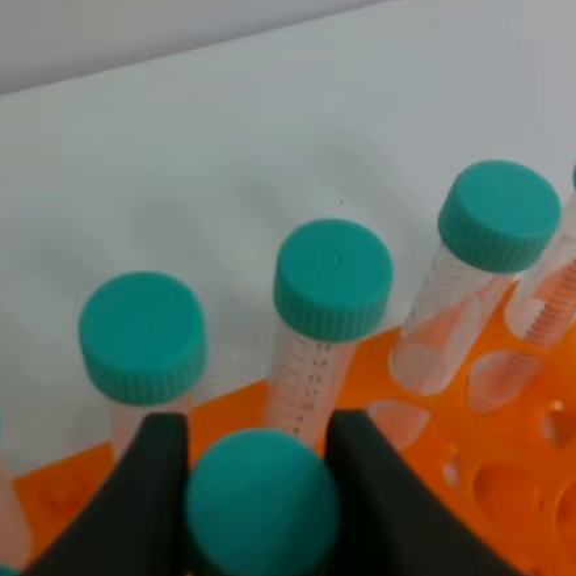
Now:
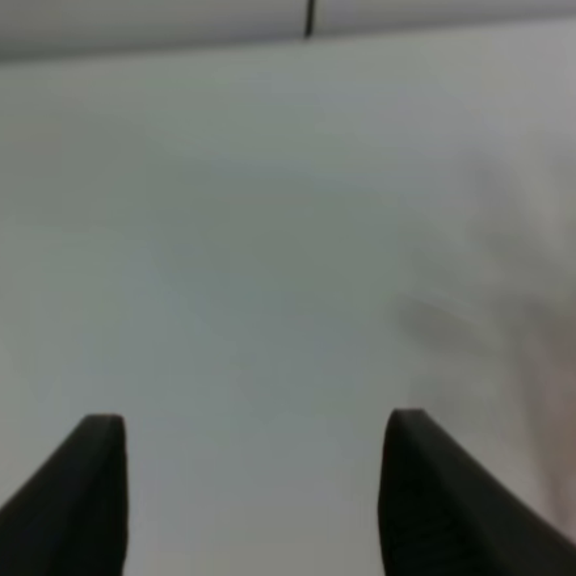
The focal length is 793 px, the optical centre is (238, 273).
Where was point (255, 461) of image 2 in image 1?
out of view
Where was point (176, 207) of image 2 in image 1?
out of view
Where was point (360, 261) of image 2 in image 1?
out of view
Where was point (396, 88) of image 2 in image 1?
out of view
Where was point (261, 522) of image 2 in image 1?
out of view
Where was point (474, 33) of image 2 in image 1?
out of view
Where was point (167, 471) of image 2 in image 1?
out of view
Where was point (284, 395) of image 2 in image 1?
out of view
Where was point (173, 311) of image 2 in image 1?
out of view
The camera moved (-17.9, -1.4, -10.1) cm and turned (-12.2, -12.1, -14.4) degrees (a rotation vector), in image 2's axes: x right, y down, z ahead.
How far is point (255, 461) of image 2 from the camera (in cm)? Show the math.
In image 1: out of view, so can't triangulate
Depth by eye: about 30.8 cm
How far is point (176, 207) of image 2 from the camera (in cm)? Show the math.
In image 1: out of view, so can't triangulate
Depth by eye: about 35.4 cm
